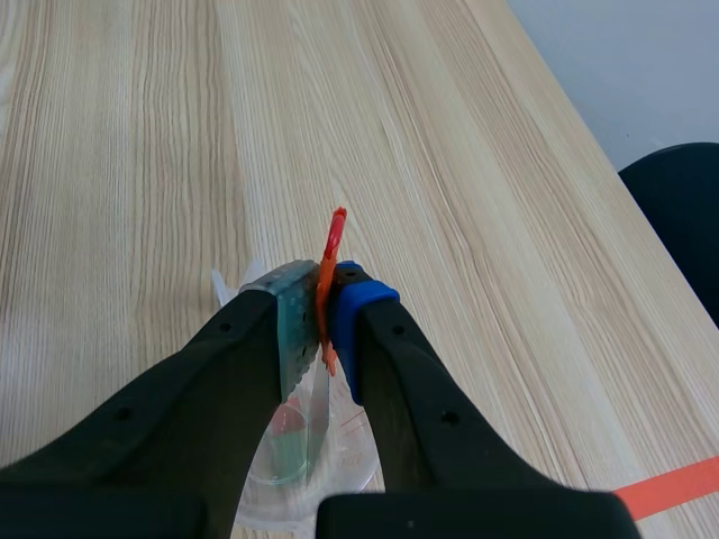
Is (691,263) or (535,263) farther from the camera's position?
(691,263)

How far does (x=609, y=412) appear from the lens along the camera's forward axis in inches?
12.60

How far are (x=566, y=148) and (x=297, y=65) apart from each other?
0.30 meters

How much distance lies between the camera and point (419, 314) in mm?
328

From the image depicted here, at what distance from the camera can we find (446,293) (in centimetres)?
34.3

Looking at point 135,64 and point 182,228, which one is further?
point 135,64

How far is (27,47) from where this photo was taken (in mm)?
381

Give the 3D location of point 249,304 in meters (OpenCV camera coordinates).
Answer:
(-0.026, 0.008, 0.099)

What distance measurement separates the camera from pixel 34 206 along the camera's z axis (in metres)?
0.31

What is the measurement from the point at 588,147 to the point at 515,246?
0.616 ft

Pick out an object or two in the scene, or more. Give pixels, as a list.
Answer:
- tag [334, 243]

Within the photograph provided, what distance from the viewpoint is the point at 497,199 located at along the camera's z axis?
16.06 inches

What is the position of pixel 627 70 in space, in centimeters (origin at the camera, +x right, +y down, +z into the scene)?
(38.9, -29.4, 64.7)

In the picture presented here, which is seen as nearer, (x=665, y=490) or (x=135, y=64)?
(x=665, y=490)

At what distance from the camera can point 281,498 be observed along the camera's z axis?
0.811 feet

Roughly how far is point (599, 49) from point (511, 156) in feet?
1.15

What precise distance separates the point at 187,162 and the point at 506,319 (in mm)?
284

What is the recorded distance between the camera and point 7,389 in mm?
248
